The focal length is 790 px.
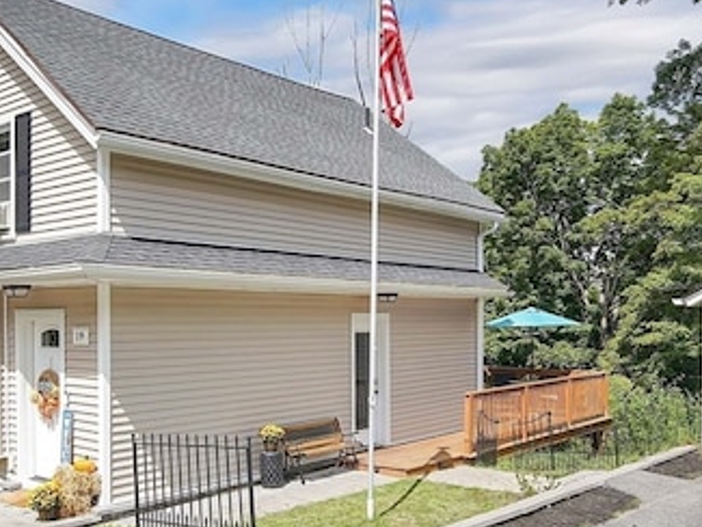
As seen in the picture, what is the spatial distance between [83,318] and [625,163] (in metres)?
18.4

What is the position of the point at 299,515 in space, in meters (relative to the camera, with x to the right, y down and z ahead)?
(-0.66, 3.18, 9.80)

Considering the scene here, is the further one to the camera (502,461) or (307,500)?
(502,461)

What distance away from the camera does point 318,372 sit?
1330cm

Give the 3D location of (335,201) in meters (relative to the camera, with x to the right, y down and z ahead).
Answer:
(-0.29, -1.08, 14.27)

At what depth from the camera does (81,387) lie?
10.4 m

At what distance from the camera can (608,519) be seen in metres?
9.63

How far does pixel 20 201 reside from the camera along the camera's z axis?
1148 cm

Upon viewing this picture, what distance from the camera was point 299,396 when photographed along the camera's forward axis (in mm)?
12889

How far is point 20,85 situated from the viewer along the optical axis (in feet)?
38.2

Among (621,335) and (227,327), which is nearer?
(227,327)

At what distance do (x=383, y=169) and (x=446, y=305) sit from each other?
10.1ft

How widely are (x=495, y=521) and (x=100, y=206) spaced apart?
6344 mm

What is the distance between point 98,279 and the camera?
9631mm

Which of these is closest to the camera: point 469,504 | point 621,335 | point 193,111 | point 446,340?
point 469,504

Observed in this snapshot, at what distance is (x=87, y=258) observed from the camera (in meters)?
9.51

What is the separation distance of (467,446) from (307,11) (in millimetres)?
25411

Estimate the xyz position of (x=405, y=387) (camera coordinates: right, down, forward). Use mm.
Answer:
(1019, 2390, 15187)

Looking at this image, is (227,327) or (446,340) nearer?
(227,327)

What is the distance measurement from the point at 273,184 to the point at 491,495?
19.3 ft

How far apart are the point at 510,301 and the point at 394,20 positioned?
15.6m

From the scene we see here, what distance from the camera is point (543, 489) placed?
10.8 m

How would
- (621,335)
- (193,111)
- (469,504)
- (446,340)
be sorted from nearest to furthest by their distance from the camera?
(469,504), (193,111), (446,340), (621,335)
